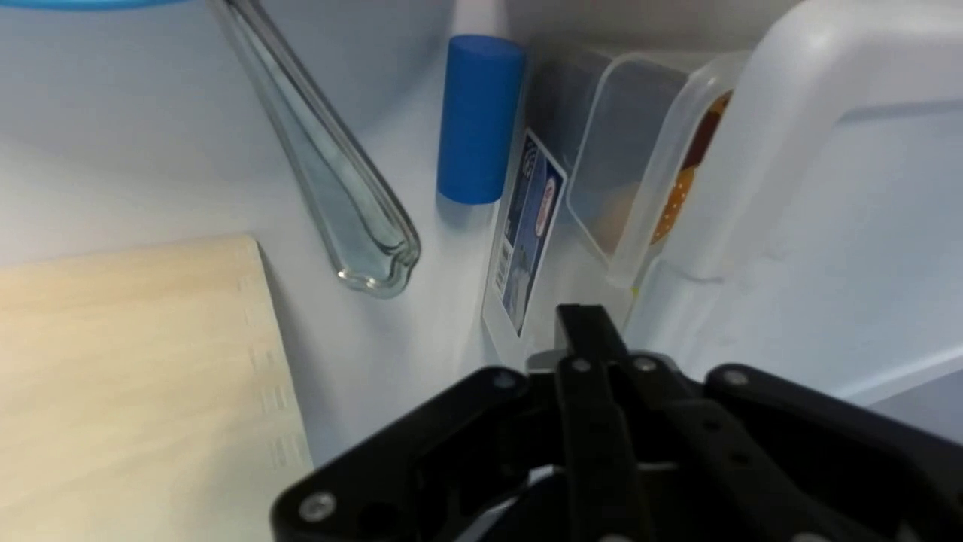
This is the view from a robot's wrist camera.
Input: Find the distance between the container @ (633, 151) and the camera. I need it in inches. No need to be exact.
Output: Around 7 in.
Input: With the gripper opened to 2 in, will the blue cylinder @ (482, 121) fit between the fingers?
Output: Yes.
Input: How long is the blue cylinder @ (482, 121), in inches? No need to be exact.
Output: Around 3 in.
Input: Camera-to-blue cylinder @ (482, 121) range, in inches? No need to be exact.
Output: Around 9 in.
